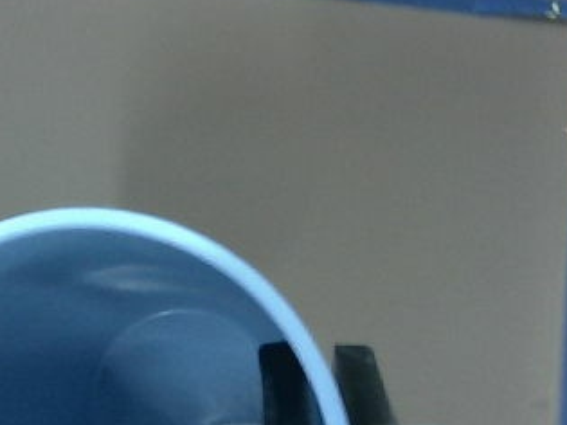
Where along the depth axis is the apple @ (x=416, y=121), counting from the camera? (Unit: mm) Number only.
not in view
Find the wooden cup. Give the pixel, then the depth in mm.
not in this picture
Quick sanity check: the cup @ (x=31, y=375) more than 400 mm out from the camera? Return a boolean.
false
